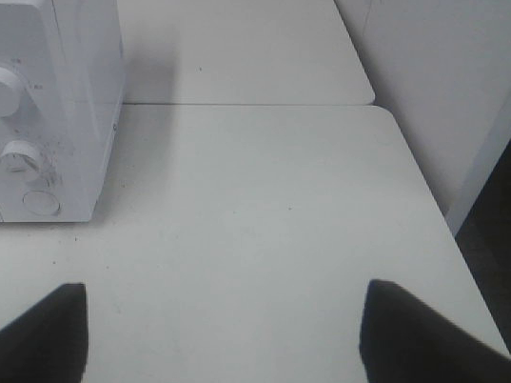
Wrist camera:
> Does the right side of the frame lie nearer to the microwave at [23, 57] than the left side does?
no
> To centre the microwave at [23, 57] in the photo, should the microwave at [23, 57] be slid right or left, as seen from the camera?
right
